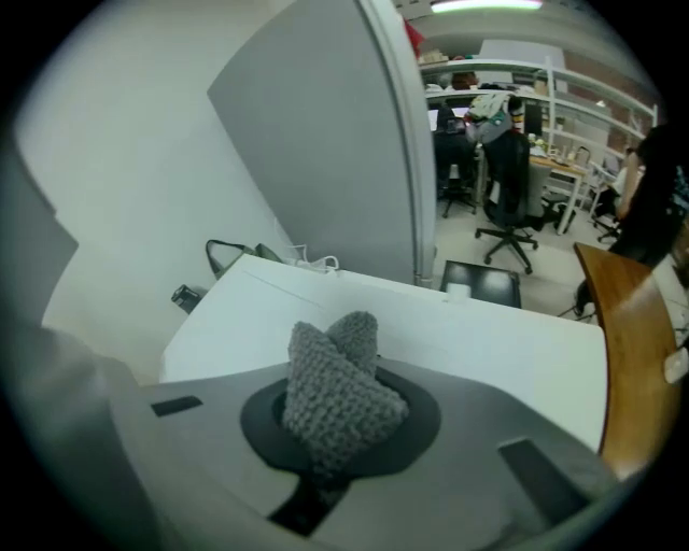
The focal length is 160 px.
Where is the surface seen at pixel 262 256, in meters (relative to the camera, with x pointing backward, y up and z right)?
(-0.530, 0.057, -0.289)

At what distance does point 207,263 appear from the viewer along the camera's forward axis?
516 mm

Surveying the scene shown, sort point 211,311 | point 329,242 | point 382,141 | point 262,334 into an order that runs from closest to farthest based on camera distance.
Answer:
point 262,334
point 211,311
point 382,141
point 329,242

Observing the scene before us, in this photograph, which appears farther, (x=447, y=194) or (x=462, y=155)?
(x=447, y=194)

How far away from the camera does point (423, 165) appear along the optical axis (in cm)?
30.8

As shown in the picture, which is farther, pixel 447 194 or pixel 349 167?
pixel 447 194

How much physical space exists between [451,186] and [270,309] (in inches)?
90.31

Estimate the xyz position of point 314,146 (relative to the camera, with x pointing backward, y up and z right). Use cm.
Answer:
(-37.2, 34.2, -8.2)

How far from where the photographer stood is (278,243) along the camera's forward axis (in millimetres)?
754

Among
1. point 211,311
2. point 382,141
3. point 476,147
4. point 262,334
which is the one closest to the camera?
point 262,334

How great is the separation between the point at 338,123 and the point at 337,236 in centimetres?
36.6

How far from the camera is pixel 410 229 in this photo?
456mm

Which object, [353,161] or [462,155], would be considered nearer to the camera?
[353,161]

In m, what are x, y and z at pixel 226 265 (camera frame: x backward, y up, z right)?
(-0.575, 0.031, -0.481)

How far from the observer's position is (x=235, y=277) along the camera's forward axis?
0.276 metres

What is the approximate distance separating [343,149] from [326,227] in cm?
28.1

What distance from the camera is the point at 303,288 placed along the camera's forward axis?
7.82 inches

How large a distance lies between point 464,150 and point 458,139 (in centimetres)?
14.1

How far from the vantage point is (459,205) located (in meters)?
1.761

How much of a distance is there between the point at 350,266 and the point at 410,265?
0.842ft

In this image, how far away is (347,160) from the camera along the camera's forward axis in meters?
0.376

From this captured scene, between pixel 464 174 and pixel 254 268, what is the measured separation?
225.2cm

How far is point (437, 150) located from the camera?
1314 millimetres
